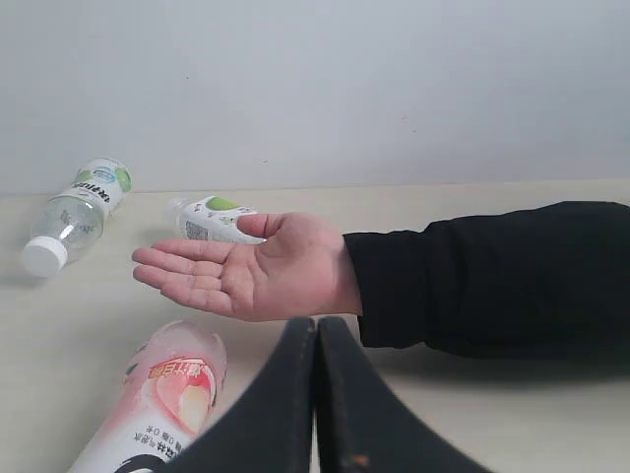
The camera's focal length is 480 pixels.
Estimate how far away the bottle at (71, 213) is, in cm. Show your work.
True size ≈ 6.3 cm
Opposite edges: (55, 197), (96, 238)
Apparent size = √((96 − 55)² + (238 − 197)²) = 58 px
Distance = focal length × true size ÷ apparent size = 480 × 6.3 ÷ 58 = 52.1 cm
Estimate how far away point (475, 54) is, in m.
0.601
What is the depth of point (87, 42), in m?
0.614
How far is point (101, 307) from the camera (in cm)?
48.4
